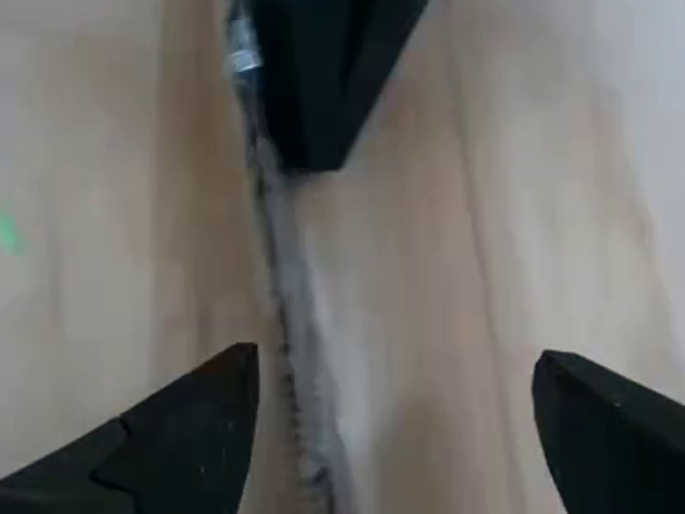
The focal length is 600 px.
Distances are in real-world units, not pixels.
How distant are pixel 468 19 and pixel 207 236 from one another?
0.101 meters

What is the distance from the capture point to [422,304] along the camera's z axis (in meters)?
0.137

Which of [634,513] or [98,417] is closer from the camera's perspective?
[634,513]

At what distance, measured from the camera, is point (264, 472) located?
4.49 inches

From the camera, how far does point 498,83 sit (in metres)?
0.167

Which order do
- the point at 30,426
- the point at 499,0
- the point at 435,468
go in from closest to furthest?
the point at 30,426
the point at 435,468
the point at 499,0

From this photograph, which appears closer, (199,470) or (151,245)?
(199,470)

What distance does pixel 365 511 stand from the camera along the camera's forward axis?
0.118m

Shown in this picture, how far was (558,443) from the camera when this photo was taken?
3.71 inches

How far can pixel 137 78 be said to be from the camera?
0.433 feet

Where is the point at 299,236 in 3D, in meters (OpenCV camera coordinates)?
(-0.010, -0.004, 0.132)

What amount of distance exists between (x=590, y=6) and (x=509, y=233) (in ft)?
0.298

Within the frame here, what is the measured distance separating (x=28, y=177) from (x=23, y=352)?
3.5 cm

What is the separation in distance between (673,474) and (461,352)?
0.069 metres

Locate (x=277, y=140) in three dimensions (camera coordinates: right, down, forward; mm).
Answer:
(-15, -27, 137)

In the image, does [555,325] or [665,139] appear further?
[665,139]

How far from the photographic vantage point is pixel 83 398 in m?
0.108

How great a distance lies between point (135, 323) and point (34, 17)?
7.1cm

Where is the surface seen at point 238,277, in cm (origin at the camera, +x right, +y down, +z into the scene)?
(-2.2, 0.4, 12.5)

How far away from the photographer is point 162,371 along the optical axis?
0.374ft

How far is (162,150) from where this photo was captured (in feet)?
0.421

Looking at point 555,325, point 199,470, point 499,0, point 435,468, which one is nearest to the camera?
point 199,470

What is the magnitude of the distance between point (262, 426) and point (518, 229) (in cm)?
8.1
